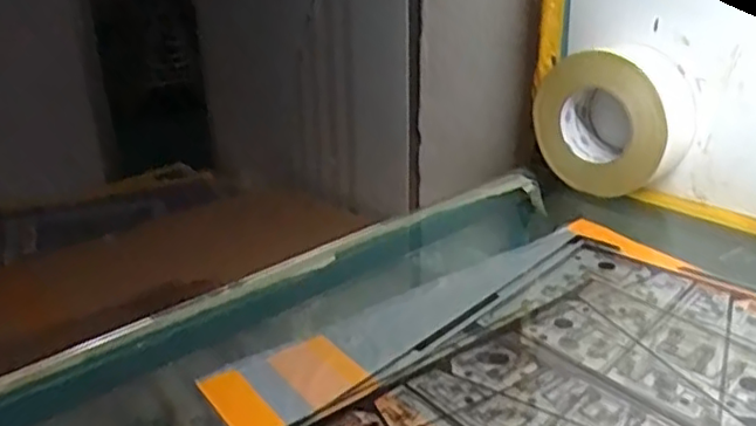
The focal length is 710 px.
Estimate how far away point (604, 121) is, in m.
0.67
